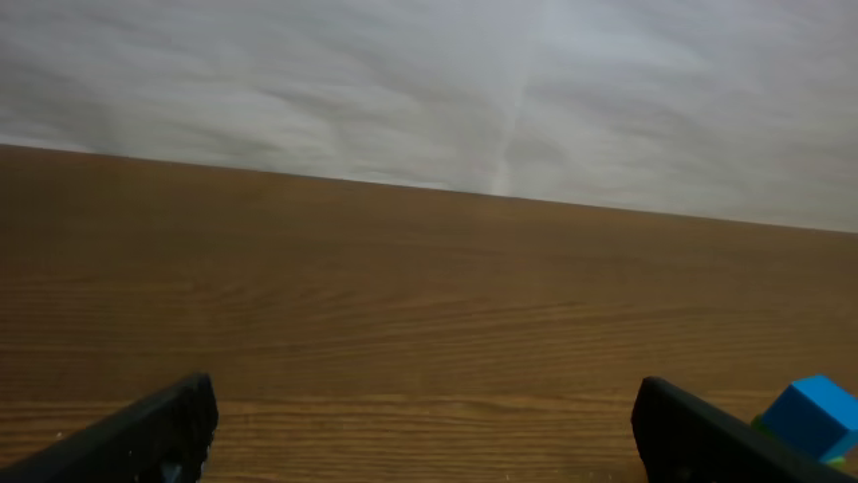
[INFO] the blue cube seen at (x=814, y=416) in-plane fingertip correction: right: 190 mm; down: 95 mm
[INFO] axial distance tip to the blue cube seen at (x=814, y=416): 85 mm
